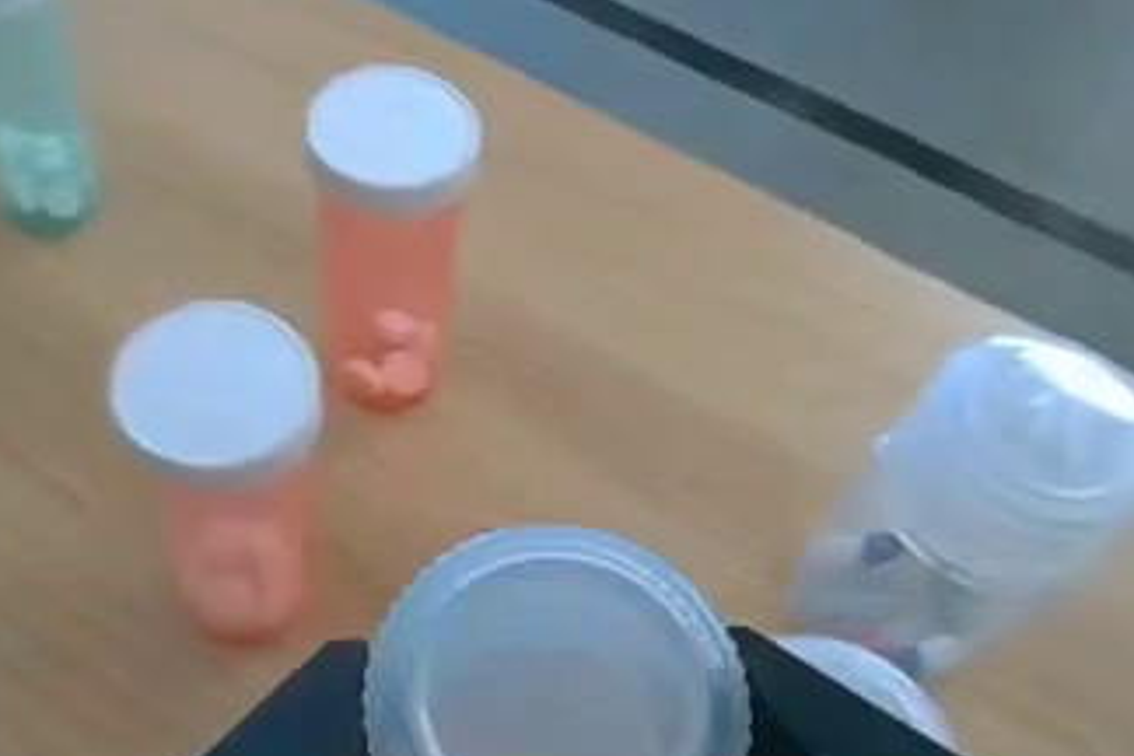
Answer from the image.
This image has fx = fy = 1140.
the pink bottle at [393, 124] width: 2.2 cm
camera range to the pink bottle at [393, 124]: 17.0 cm
